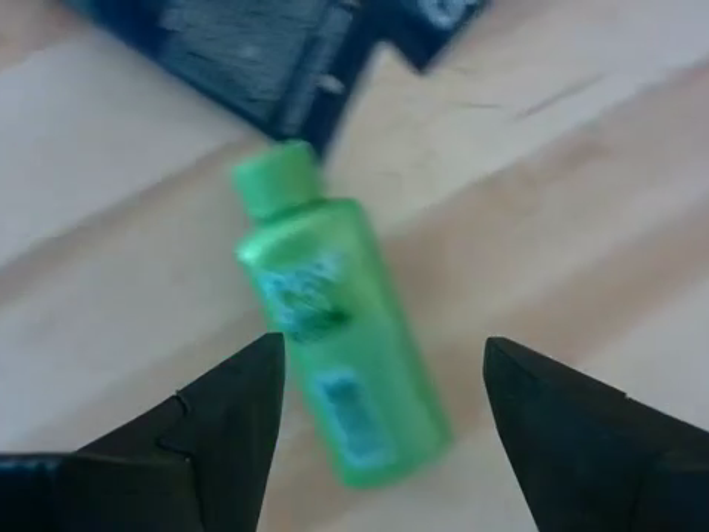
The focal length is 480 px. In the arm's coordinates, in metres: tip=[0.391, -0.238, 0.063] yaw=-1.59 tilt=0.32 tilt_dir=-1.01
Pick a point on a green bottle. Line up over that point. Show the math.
Green bottle: pixel (337, 363)
Going straight down, the gripper lands at: (363, 332)
Offset right in the picture ~ -0.007 m
Offset up in the picture ~ -0.008 m
Picture right, in the arm's axes = (cos(yaw), sin(yaw)) = (cos(-1.59), sin(-1.59)) = (-0.019, -1.000)
Picture up, in the arm's axes = (-sin(yaw), cos(yaw)) = (1.000, -0.019)
Move = offset right * picture right + offset up * picture up = -0.007 * (-0.019, -1.000) + (-0.008) * (1.000, -0.019) = (-0.008, 0.007) m
Target = tip + move = (0.391, -0.238) + (-0.008, 0.007) = (0.383, -0.231) m
Distance to move = sqrt((-0.008)**2 + 0.007**2) = 0.011 m
Already lined up (within 0.02 m)? 0.011 < 0.02, so yes
